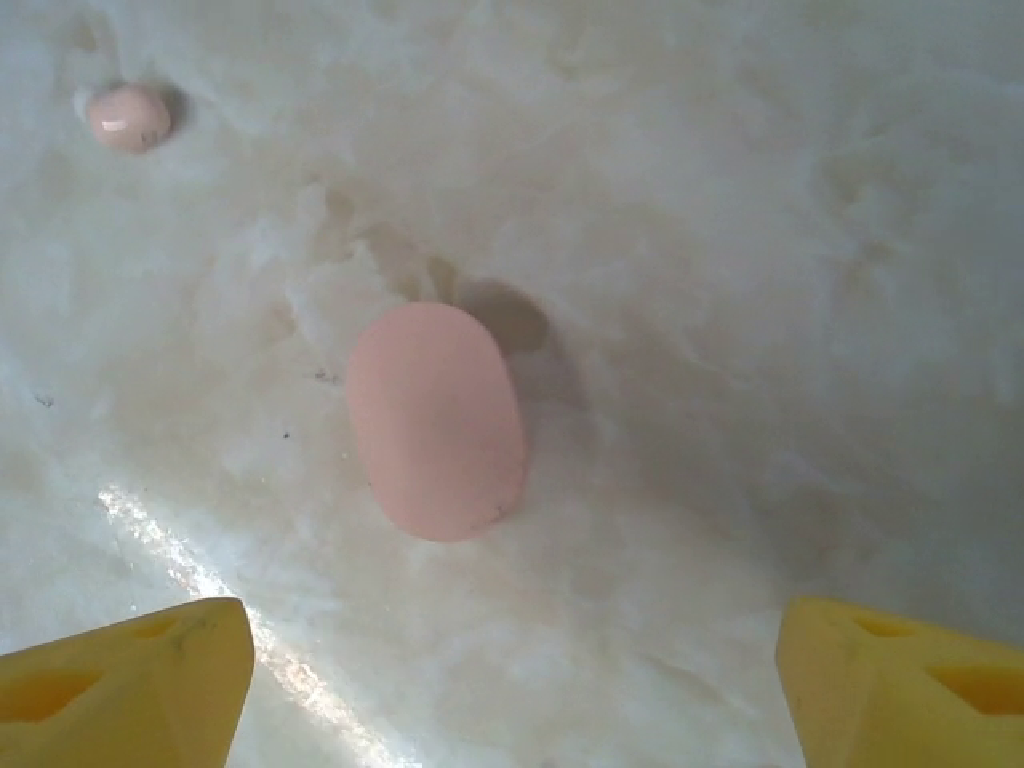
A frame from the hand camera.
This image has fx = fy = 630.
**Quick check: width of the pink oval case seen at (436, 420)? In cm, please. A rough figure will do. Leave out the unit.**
5

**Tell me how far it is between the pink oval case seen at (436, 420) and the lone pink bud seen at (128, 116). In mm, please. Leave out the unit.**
122

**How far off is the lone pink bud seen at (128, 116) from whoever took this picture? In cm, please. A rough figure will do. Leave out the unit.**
17

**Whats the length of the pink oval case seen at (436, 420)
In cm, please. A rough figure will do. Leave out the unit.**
7

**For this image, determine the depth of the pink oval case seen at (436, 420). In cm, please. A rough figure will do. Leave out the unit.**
18

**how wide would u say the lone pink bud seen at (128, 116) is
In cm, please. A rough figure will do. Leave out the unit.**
2

